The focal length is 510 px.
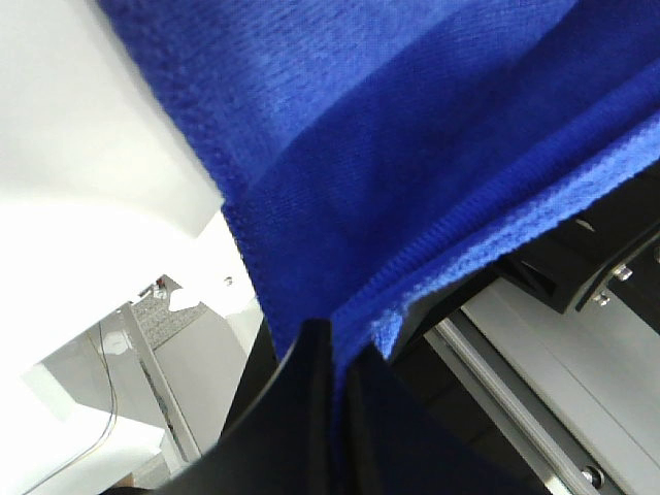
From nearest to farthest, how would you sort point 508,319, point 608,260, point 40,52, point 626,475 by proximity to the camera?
point 40,52 → point 608,260 → point 626,475 → point 508,319

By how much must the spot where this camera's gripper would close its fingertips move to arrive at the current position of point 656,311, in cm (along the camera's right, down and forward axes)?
(16.5, 1.2, 13.8)

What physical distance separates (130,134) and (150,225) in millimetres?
22

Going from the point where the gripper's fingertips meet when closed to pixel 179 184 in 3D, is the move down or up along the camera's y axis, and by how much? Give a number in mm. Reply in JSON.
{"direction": "up", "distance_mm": 40}

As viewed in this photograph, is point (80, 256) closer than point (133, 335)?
Yes

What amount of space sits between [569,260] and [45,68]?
0.250 metres

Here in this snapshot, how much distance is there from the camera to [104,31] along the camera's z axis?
8.2cm

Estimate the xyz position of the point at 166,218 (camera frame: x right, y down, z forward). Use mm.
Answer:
(-35, -1, 111)

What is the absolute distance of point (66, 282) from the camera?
0.105m

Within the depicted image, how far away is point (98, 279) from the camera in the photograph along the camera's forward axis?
0.359ft

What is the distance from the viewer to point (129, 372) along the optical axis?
996 millimetres

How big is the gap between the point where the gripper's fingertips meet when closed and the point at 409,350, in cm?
26.6

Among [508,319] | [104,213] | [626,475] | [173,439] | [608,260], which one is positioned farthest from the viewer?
[173,439]

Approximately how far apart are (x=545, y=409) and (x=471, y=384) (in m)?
0.059

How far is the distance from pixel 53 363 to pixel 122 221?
72.7 centimetres

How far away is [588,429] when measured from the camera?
0.337 m

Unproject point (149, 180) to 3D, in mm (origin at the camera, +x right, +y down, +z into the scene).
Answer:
(-36, -9, 102)

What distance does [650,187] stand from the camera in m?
0.260

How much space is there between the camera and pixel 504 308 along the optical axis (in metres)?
0.384

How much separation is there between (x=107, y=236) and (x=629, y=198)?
0.832 ft

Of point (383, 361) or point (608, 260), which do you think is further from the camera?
point (608, 260)

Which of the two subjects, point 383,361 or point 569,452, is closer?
point 383,361

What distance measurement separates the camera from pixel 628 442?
0.322m

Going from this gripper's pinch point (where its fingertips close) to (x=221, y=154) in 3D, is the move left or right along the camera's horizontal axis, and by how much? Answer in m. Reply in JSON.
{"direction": "left", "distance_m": 0.023}

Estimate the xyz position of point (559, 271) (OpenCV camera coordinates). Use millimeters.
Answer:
(121, 24, 267)

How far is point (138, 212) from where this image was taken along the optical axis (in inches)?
4.14

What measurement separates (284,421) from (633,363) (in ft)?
1.116
